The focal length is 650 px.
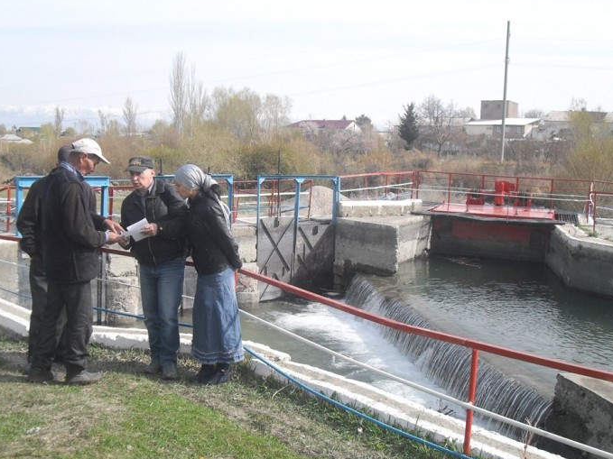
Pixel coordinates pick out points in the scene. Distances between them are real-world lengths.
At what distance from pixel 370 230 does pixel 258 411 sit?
1205 centimetres

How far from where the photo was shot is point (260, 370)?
4988mm

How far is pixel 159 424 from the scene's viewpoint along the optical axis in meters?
3.95

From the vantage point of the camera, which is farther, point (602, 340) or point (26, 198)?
point (602, 340)

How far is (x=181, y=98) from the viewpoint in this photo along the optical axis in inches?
2043

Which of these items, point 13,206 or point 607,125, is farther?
point 607,125

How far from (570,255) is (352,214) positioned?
5375 millimetres

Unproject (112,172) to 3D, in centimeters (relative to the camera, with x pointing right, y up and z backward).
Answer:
(-999, 293, -3344)

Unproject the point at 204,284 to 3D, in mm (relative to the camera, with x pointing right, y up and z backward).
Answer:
(-733, -395, -4666)

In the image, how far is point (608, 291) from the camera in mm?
14348

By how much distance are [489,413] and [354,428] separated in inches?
39.1

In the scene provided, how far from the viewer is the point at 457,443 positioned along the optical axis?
385 cm

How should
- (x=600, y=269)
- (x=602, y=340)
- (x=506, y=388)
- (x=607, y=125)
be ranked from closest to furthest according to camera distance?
(x=506, y=388) < (x=602, y=340) < (x=600, y=269) < (x=607, y=125)

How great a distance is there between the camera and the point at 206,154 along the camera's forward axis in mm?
30809

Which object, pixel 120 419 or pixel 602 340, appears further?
pixel 602 340

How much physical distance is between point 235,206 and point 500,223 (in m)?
7.35

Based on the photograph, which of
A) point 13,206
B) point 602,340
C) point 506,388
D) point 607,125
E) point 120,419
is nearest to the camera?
point 120,419

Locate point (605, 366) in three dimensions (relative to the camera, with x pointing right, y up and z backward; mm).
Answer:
(4656, -2139, -10195)

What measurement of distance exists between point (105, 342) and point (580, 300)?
11.7 m

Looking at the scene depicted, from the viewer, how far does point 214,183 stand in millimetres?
4640

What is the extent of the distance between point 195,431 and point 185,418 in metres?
0.19

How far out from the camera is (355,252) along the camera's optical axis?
16.5 meters

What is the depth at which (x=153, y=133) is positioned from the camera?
54928 millimetres
